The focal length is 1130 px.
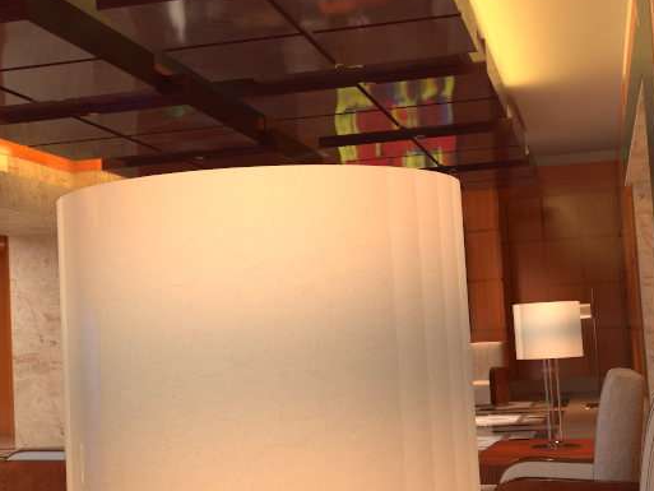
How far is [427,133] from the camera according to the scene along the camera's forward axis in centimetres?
1241

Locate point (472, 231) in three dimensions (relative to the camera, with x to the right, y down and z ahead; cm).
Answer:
(233, -23, 1813)

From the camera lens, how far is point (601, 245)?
64.8 feet

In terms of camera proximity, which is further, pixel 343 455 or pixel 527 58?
pixel 527 58

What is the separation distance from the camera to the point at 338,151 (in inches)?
508

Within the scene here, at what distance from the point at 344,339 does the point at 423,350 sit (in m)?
0.07

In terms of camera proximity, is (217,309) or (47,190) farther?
(47,190)

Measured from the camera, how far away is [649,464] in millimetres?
2898

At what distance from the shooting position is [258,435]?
77 cm

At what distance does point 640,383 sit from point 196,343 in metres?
3.63

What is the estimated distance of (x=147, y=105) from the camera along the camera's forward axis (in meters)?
10.1

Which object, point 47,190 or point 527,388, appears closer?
point 47,190

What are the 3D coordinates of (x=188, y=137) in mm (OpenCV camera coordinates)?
(-1418, -1106, 11524)

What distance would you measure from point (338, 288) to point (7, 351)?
16.5m

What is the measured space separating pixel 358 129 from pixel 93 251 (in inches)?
429

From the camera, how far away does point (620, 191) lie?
1709 cm

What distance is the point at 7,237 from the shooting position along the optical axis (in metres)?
16.3

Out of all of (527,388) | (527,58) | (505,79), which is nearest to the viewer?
(527,58)

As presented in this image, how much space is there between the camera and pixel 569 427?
1278cm

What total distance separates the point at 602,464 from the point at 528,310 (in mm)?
1561

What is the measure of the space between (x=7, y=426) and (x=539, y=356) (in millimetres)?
12451

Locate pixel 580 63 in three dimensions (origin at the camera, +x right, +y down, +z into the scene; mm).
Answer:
(2951, -2121, 13140)

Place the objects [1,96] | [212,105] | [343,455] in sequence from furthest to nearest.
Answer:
1. [212,105]
2. [1,96]
3. [343,455]
